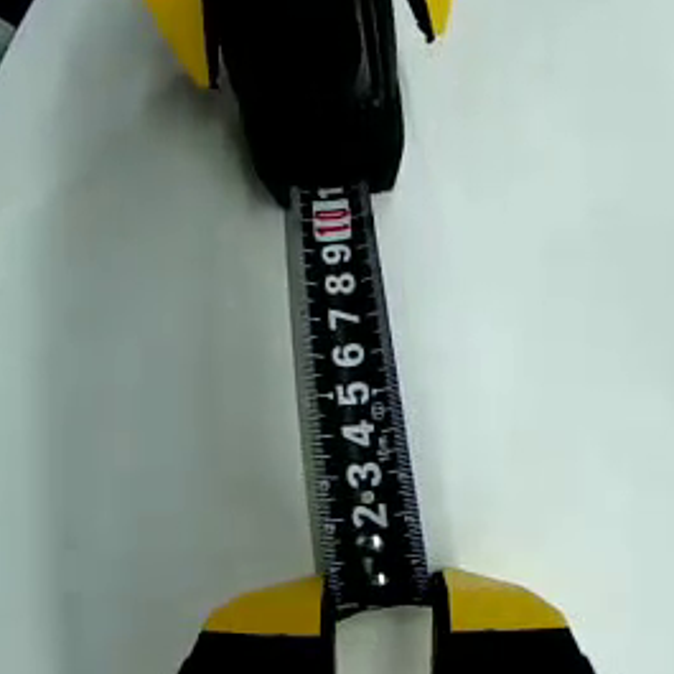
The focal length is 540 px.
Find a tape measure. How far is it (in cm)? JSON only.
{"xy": [357, 446], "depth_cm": 12.1}
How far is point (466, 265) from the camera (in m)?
0.155
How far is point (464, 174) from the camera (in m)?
0.165
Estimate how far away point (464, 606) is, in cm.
8.9
